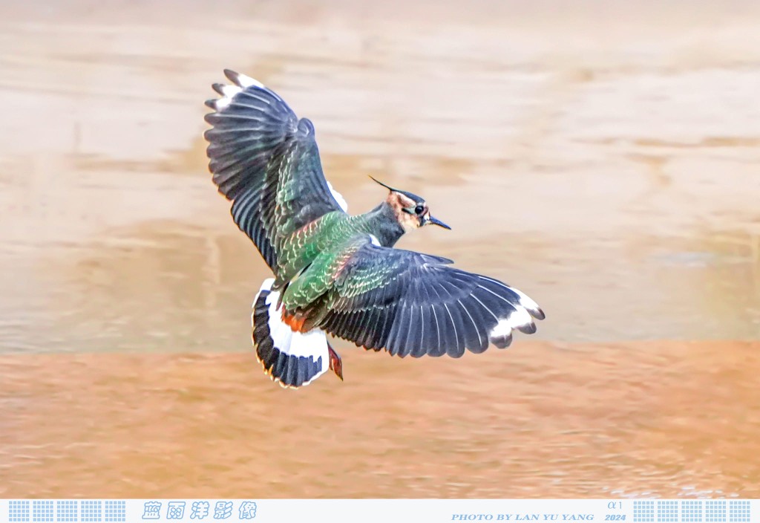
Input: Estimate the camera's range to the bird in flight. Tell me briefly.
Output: Estimated at 1.95m.
